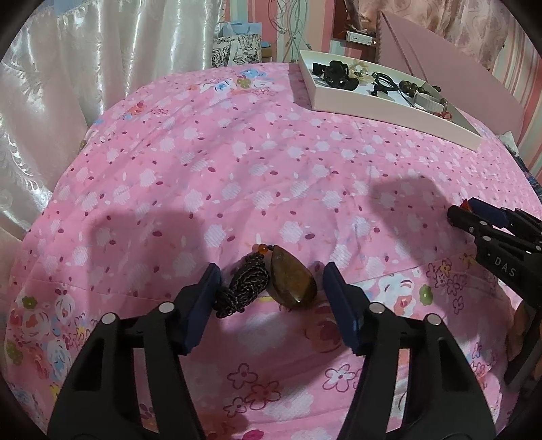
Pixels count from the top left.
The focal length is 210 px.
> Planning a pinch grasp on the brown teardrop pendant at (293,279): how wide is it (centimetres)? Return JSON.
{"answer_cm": 3.1}
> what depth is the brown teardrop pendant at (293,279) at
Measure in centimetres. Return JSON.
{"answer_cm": 10.8}
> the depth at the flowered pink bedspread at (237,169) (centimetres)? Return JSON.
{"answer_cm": 16.5}
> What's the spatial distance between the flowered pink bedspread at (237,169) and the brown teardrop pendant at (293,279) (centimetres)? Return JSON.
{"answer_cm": 10.0}
